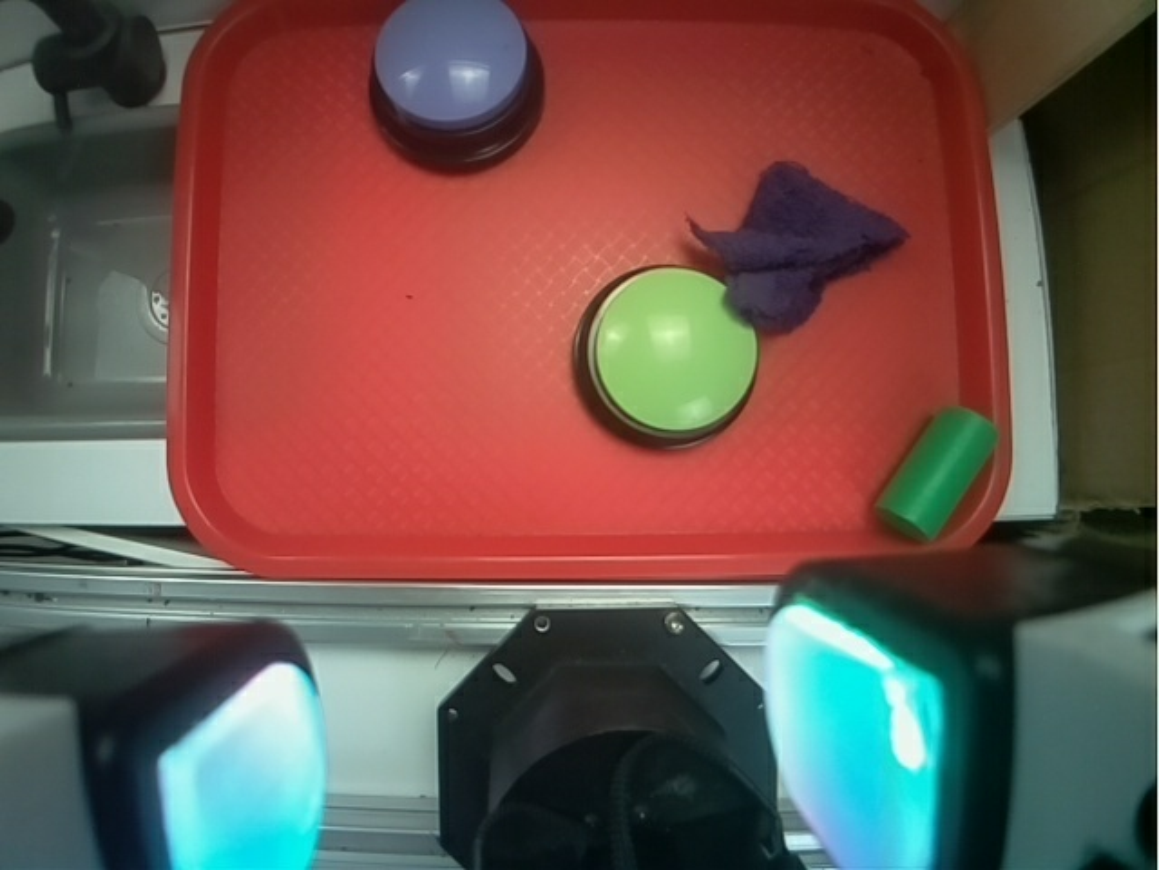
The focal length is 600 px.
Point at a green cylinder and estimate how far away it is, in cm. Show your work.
Location: (951, 452)
Edges: (900, 529), (975, 414)
Span in the image = sqrt((975 - 900)^2 + (529 - 414)^2) = 137 px
Actual span: about 6.5 cm
Distance = focal length * actual span / span in the image = 600 * 6.5 / 137 = 28.5 cm
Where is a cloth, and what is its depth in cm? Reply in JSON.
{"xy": [803, 236], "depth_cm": 27.8}
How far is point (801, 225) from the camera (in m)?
0.281
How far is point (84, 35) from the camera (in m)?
0.258
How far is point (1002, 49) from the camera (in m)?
0.272
